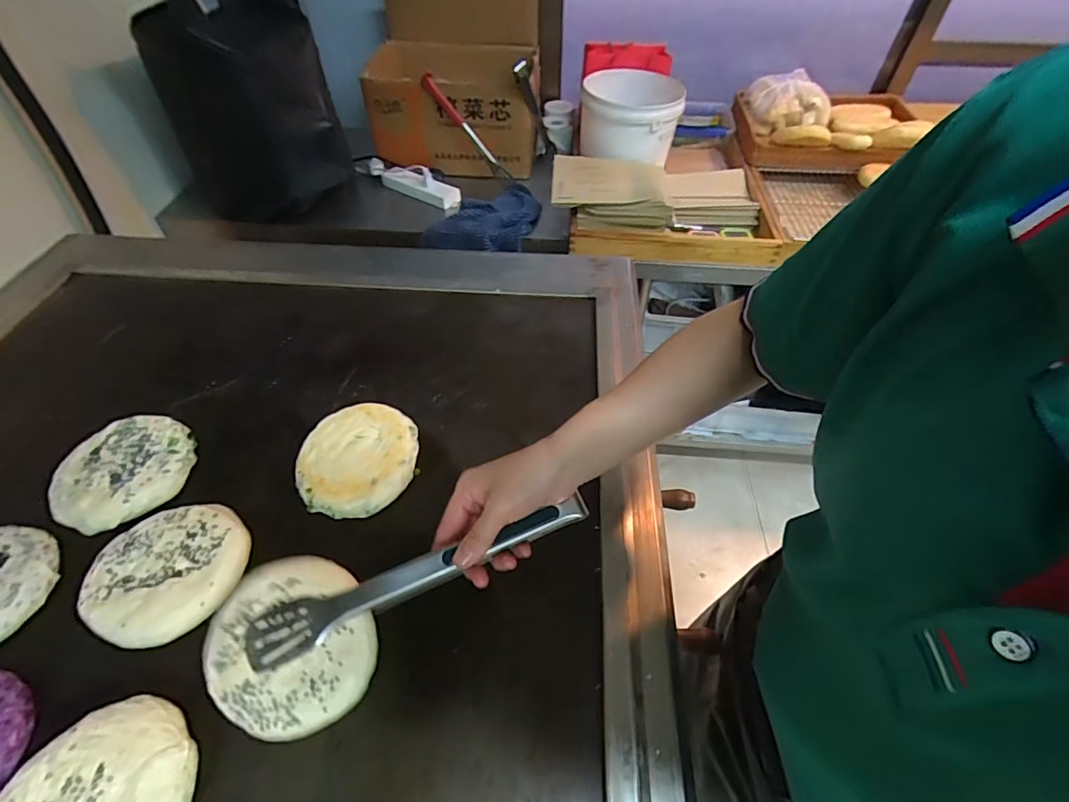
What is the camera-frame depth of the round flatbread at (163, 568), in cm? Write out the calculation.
Edge pixels: (86, 627), (243, 523)
True span across the line of sight: about 16.3 cm
Span in pixels = sqrt((243 - 86)^2 + (627 - 523)^2) = 188 px
Focal length: about 490 px
Distance from the camera = focal length * true span / span in pixels = 490 * 16.3 / 188 = 42.5 cm
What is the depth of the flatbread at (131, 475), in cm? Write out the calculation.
Edge pixels: (50, 513), (191, 432)
True span across the line of sight: about 16.3 cm
Span in pixels = sqrt((191 - 50)^2 + (513 - 432)^2) = 163 px
Distance from the camera = focal length * true span / span in pixels = 490 * 16.3 / 163 = 49.0 cm
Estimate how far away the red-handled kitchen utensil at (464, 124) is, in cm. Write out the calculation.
Edge pixels: (422, 76), (508, 182)
True span across the line of sight: about 31.2 cm
Span in pixels = sqrt((508 - 422)^2 + (182 - 76)^2) = 136 px
Distance from the camera = focal length * true span / span in pixels = 490 * 31.2 / 136 = 112.4 cm
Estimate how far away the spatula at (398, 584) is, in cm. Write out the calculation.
Edge pixels: (246, 653), (578, 493)
True span across the line of sight: about 29.2 cm
Span in pixels = sqrt((578 - 246)^2 + (653 - 493)^2) = 369 px
Distance from the camera = focal length * true span / span in pixels = 490 * 29.2 / 369 = 38.8 cm
